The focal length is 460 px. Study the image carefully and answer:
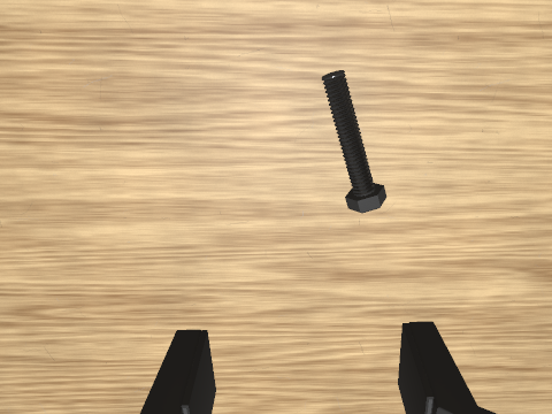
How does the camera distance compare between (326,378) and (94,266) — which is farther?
(326,378)

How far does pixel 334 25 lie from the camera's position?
29.3 centimetres

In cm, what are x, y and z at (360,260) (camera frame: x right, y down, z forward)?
(6.7, 4.2, 36.3)

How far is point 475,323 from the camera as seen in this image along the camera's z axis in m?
0.387

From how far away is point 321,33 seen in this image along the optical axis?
0.969ft

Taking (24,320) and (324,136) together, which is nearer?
(324,136)

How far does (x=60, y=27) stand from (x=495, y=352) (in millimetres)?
420

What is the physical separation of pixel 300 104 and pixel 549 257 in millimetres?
235

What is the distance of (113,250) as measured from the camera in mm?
360

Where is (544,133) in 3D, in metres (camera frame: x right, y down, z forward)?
(0.191, -0.052, 0.320)

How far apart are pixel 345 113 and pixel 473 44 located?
96 mm

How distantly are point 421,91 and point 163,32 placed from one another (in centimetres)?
17.3

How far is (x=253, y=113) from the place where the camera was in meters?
0.316

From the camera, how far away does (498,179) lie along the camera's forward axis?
33.4cm

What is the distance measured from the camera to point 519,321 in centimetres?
38.6

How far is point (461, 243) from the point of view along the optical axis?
0.356 metres

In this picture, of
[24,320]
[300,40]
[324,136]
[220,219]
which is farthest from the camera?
[24,320]
